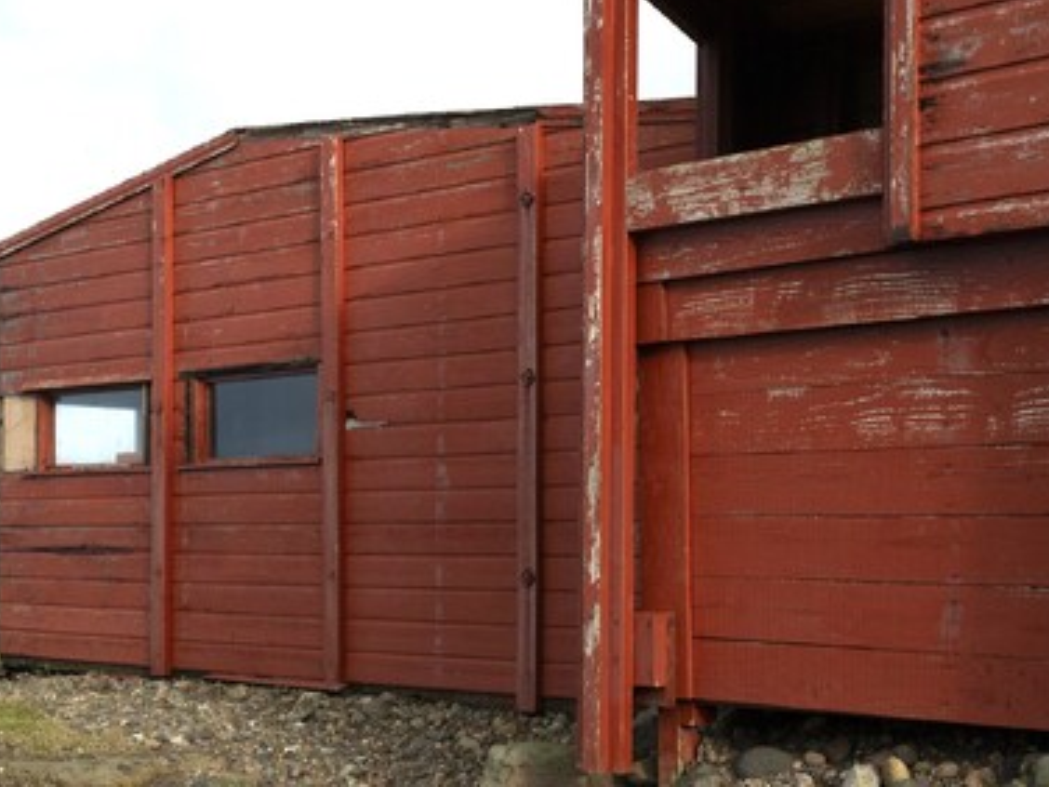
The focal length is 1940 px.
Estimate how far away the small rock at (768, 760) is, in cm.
747.3
